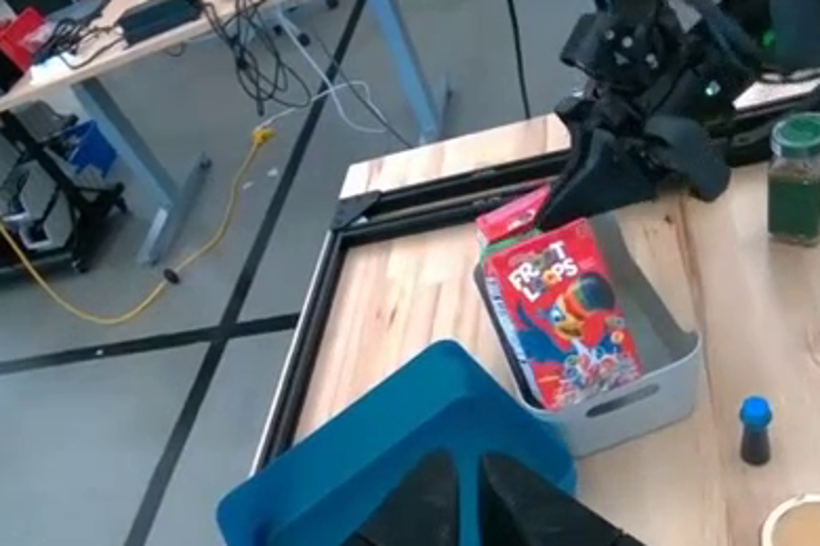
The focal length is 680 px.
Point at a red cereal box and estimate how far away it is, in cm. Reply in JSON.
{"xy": [547, 276], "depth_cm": 46.7}
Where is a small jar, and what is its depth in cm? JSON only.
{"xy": [804, 162], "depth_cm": 54.1}
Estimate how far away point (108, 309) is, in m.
2.691
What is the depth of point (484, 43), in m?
2.904
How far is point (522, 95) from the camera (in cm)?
253.2
